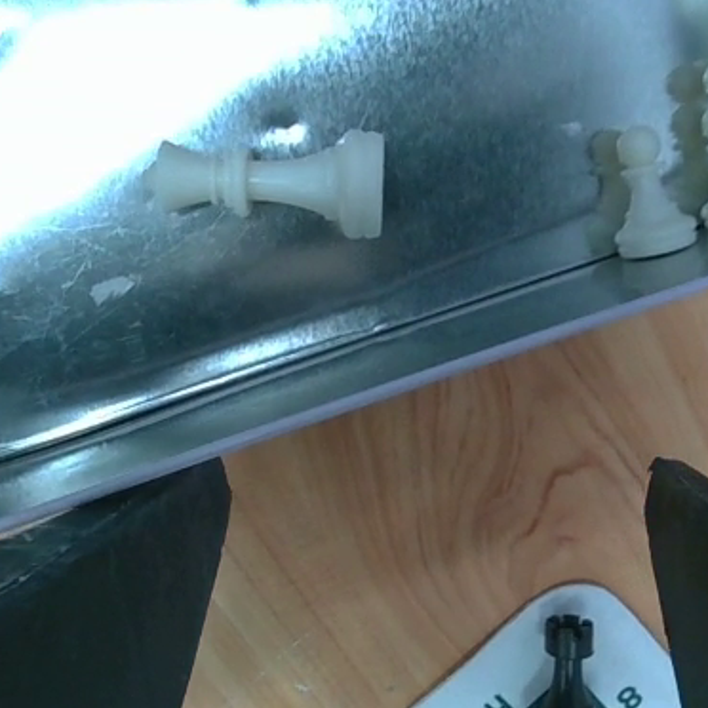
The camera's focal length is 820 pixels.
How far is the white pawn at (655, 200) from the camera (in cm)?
16.7
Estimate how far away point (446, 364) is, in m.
0.145
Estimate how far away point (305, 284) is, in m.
0.159
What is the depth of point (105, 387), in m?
0.154
